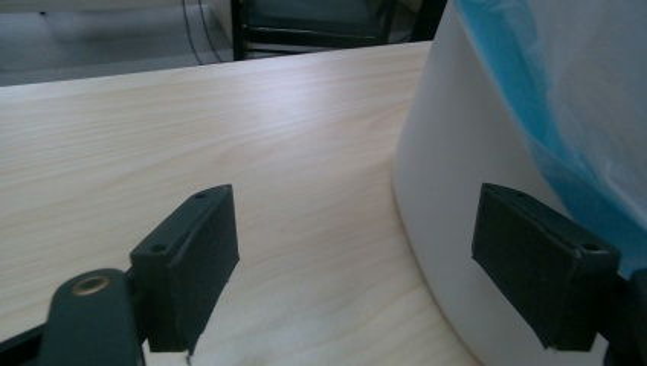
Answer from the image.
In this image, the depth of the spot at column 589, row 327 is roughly 7 centimetres.
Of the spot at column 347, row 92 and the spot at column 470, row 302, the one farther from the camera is the spot at column 347, row 92.
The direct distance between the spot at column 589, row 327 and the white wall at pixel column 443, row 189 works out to 10 centimetres.
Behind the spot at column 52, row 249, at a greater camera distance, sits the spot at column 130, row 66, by 106 centimetres.
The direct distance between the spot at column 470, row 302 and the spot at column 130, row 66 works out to 141 centimetres.
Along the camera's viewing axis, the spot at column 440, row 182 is 16 centimetres out.
